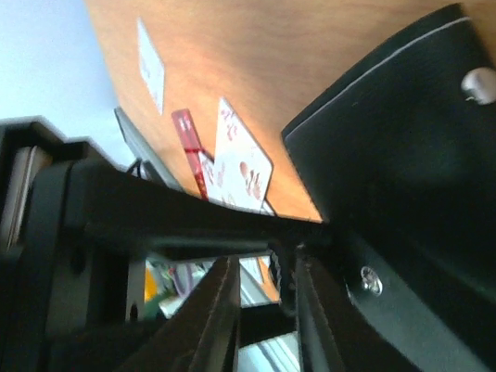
Does the extended centerline of the gripper come within 5 centimeters of the card located at (242, 165)? Answer in JSON.
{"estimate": true}
